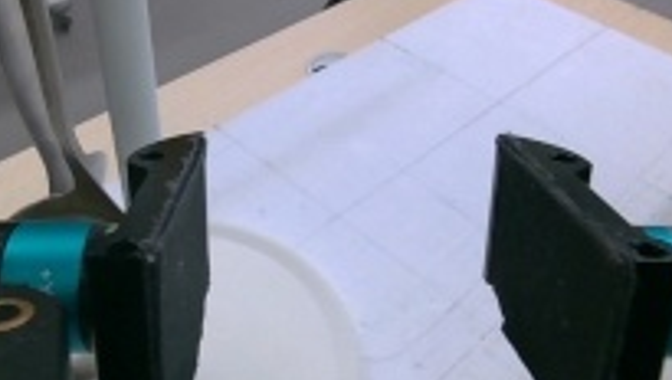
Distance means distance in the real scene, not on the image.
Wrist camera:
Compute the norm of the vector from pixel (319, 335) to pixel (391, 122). around 8.7 in
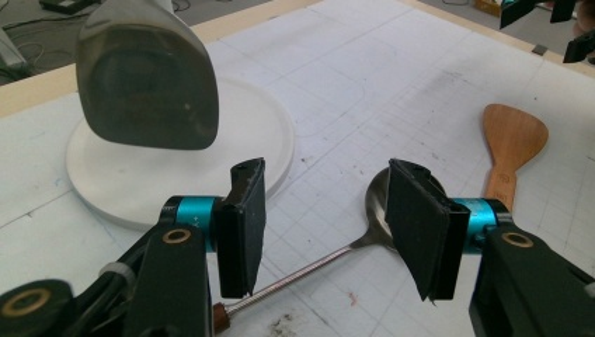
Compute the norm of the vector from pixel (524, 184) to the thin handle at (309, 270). around 10.0 in
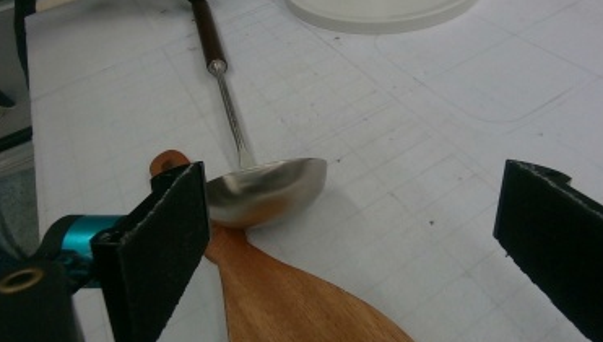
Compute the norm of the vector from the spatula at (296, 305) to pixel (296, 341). around 0.6 in
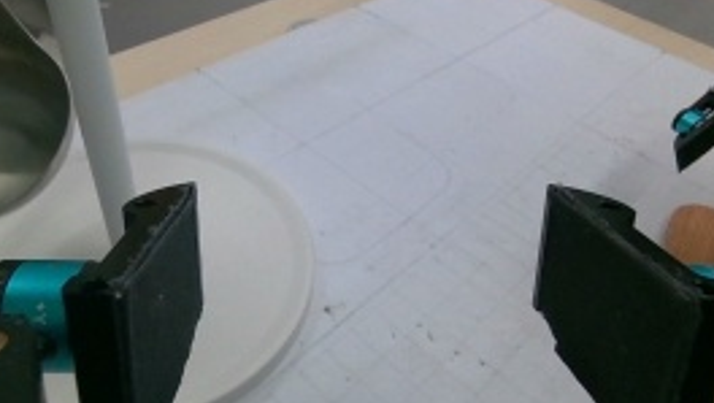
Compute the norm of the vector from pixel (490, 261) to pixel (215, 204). around 7.0 in
